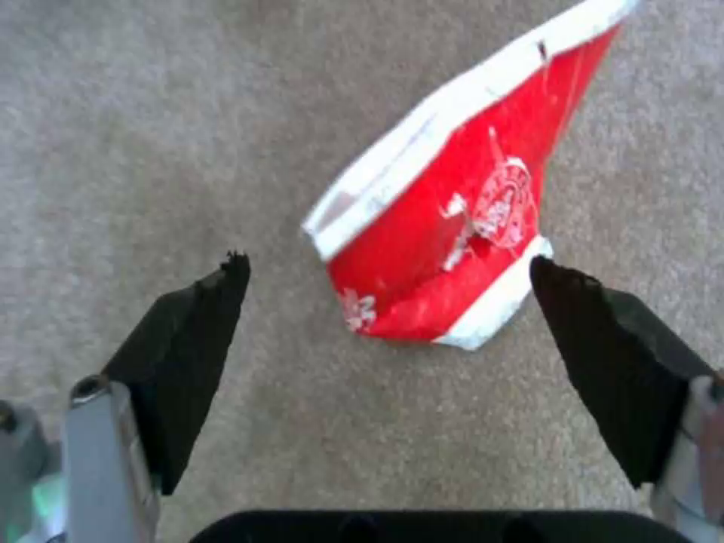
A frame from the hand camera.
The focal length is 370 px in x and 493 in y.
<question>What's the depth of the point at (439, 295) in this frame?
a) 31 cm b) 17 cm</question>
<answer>b</answer>
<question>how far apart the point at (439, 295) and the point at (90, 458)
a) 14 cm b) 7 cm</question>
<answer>a</answer>
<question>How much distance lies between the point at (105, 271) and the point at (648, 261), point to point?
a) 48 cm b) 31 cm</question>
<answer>b</answer>
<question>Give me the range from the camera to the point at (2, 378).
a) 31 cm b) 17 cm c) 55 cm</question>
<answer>b</answer>
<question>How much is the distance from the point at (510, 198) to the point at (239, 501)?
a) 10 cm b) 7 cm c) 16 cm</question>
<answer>c</answer>
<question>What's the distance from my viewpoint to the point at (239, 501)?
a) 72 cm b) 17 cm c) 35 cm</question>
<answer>b</answer>
